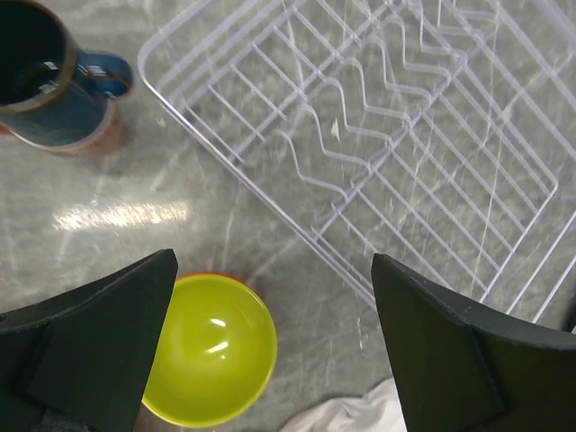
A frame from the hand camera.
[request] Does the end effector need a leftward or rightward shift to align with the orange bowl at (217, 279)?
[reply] Left
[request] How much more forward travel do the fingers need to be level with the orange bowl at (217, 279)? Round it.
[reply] 0.06 m
